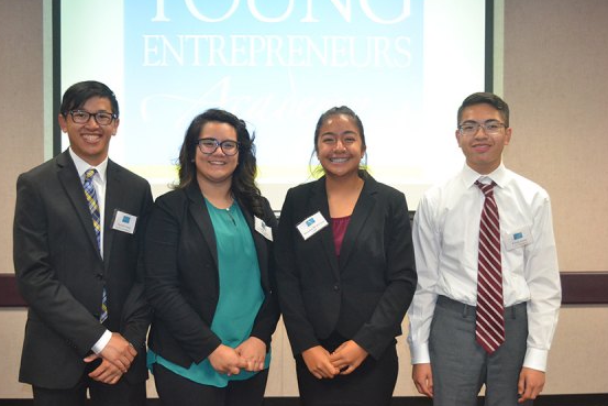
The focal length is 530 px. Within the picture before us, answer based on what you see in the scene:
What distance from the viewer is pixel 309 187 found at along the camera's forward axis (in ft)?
6.58

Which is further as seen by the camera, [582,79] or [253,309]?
[582,79]

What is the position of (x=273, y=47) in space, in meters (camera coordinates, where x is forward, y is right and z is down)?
(3.37, -0.20, -0.98)

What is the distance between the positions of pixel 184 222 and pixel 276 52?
6.01 ft

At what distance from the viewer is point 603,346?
12.0ft

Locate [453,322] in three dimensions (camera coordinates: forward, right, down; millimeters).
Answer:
(1931, 544, 436)

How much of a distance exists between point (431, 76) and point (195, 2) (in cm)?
157

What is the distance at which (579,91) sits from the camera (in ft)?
11.8

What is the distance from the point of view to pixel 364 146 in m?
1.99

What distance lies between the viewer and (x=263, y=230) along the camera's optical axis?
1993 millimetres

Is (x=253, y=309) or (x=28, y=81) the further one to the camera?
(x=28, y=81)

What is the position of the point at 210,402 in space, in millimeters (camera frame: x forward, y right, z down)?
(1822, -322, 687)

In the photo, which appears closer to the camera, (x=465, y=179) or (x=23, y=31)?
(x=465, y=179)

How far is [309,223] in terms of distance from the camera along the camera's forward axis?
189 cm

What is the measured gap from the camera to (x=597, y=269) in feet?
12.0

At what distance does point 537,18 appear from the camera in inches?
139

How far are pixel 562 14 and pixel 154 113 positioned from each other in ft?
9.05

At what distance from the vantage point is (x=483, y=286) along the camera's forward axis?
1.89m

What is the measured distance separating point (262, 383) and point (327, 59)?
2148 mm

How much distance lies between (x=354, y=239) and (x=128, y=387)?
95 cm

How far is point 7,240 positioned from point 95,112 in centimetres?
206
